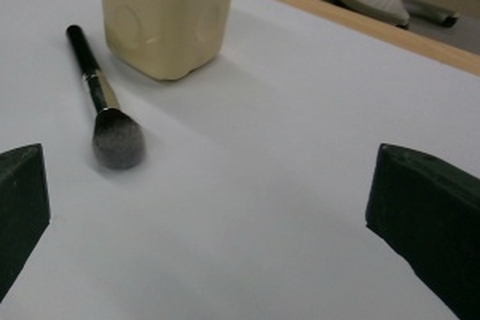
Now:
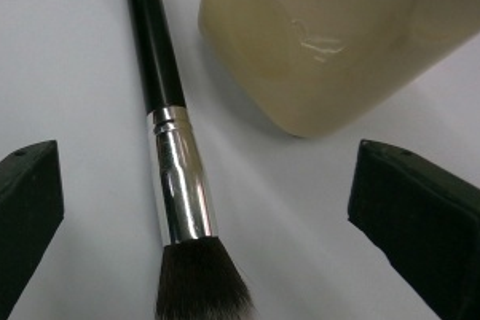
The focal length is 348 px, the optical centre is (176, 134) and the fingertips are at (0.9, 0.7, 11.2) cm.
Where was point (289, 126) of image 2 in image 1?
[160, 75]
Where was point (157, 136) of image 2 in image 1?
[87, 81]
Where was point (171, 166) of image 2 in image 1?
[96, 85]
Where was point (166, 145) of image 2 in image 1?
[92, 80]
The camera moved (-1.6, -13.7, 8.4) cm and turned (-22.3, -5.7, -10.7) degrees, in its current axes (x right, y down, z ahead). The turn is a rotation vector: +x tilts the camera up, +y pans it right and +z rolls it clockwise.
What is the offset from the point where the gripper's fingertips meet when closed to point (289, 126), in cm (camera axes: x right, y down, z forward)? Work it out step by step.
In image 1: (160, 75)
Lens distortion: small
With the camera's turn undone = (160, 75) rotated by (22.3, 5.7, 10.7) degrees = (222, -81)
Shift in y = -81 − 126 = -207 px
Pixels from centre = -81 − 134 = -215 px
Depth = (focal length × move down − pixels from centre × move ahead) ÷ shift = (348 × (-13.7) − (-215) × 8.4) ÷ (-207) = (-4767.6 − (-1806)) ÷ (-207) = -2961.6 ÷ (-207) = 14.3 cm
Right of the camera = (x − centre x) × depth ÷ focal length = (289 − 176) × 14.3 ÷ 348 = 4.6 cm
Down from the camera = (y − centre y) × depth ÷ focal length = (126 − 134) × 14.3 ÷ 348 = -0.3 cm
From the fingertips = (right, down, depth) − fingertips = (4.6, -0.3, 14.3) − (0.9, 0.7, 11.2) = (3.7, -1.0, 3.1) cm
Is that point where the fingertips would close? no
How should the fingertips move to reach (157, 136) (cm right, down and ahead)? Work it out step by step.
In image 1: (87, 81)
Lens distortion: small
With the camera's turn undone = (87, 81) rotated by (22.3, 5.7, 10.7) degrees = (139, -87)
Shift in y = -87 − 136 = -223 px
Pixels from centre = -87 − 134 = -221 px
Depth = (focal length × move down − pixels from centre × move ahead) ÷ shift = (348 × (-13.7) − (-221) × 8.4) ÷ (-223) = (-4767.6 − (-1856.4)) ÷ (-223) = -2911.2 ÷ (-223) = 13.1 cm
Right of the camera = (x − centre x) × depth ÷ focal length = (157 − 176) × 13.1 ÷ 348 = -0.7 cm
Down from the camera = (y − centre y) × depth ÷ focal length = (136 − 134) × 13.1 ÷ 348 = 0.1 cm
From the fingertips = (right, down, depth) − fingertips = (-0.7, 0.1, 13.1) − (0.9, 0.7, 11.2) = (-1.6, -0.6, 1.9) cm
Is that point where the fingertips would close? no
